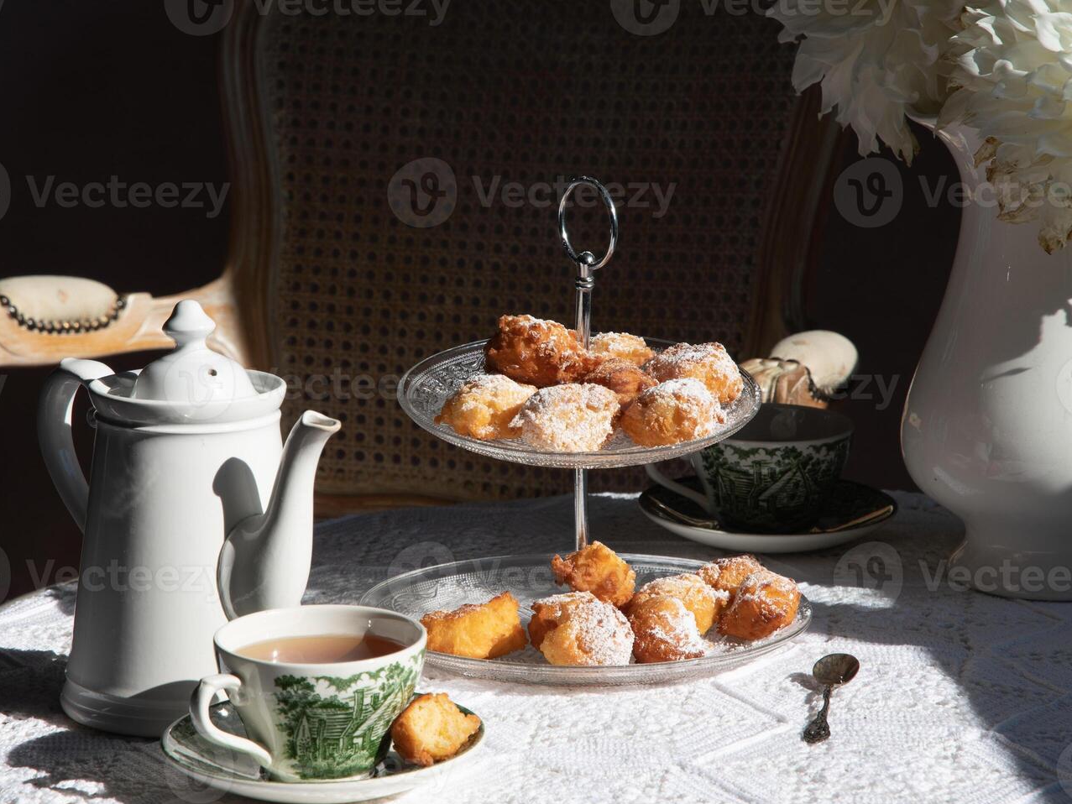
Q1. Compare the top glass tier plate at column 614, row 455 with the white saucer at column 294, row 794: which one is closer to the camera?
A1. The white saucer.

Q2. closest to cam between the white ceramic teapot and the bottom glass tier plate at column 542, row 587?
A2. The white ceramic teapot.

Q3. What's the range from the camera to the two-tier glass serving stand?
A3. About 0.90 m.

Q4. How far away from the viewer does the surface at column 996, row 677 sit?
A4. About 0.89 m.

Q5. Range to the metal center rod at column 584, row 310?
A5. About 1.00 m.

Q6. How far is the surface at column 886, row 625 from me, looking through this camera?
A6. About 0.95 m.

